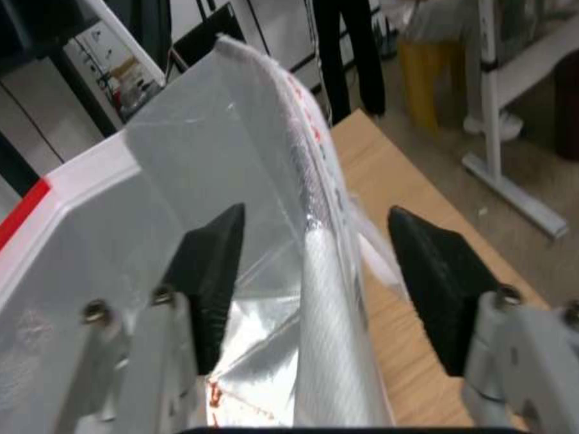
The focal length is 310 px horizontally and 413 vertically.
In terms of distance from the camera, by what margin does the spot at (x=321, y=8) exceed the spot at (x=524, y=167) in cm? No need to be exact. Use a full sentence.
The depth gap between the spot at (x=524, y=167) and the farther spot at (x=321, y=8) is 49cm.

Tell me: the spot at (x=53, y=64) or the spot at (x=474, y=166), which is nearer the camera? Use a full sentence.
Between the spot at (x=53, y=64) and the spot at (x=474, y=166), the one more in the foreground is the spot at (x=53, y=64).

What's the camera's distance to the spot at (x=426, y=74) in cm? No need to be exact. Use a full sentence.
Seen from the camera, the spot at (x=426, y=74) lies at a depth of 163cm.

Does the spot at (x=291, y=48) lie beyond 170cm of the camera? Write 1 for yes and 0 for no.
1

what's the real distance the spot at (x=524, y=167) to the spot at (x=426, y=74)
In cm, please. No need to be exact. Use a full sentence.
From the spot at (x=524, y=167) to the spot at (x=426, y=74) it is 58cm.

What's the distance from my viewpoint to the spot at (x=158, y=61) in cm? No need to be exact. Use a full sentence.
Seen from the camera, the spot at (x=158, y=61) lies at a depth of 107cm.

